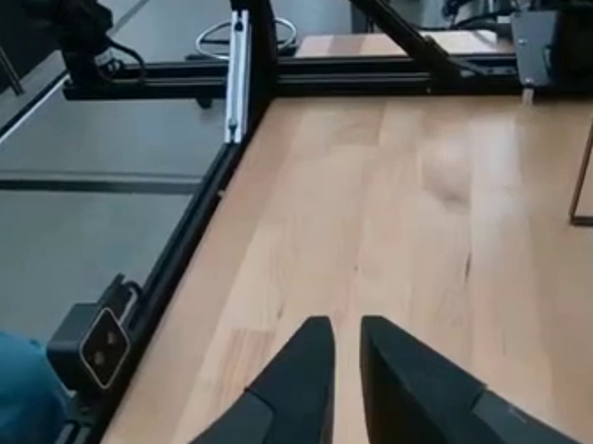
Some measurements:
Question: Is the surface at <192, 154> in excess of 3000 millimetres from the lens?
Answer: No

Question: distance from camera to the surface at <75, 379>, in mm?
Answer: 372 millimetres

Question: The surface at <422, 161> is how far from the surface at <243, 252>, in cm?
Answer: 20.6 centimetres

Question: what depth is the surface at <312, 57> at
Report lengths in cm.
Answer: 77.3 centimetres

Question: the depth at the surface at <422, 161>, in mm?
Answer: 578 millimetres

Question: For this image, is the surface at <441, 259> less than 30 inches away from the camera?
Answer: Yes

